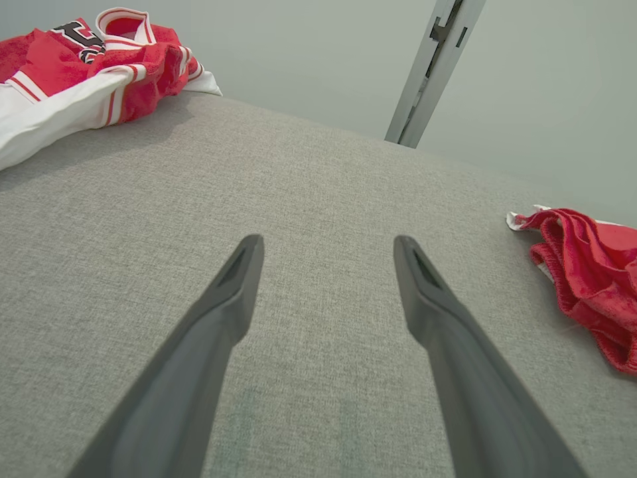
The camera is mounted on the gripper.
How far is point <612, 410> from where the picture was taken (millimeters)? 187
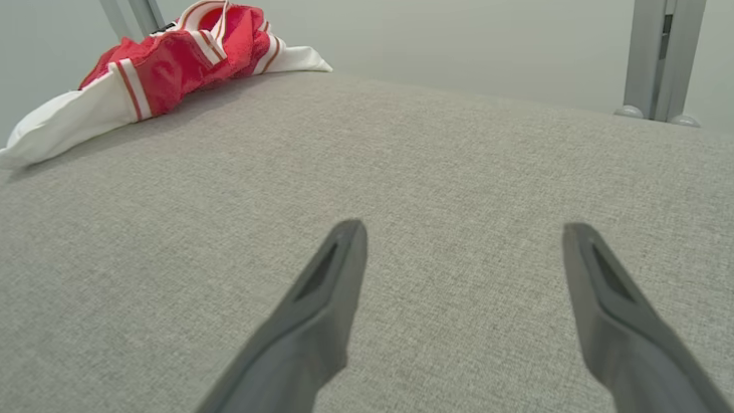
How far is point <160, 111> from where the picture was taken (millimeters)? 488
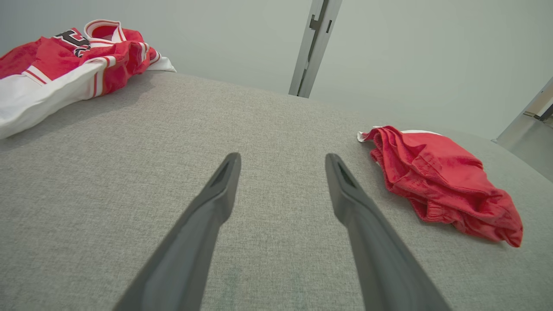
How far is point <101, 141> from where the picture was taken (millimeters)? 215
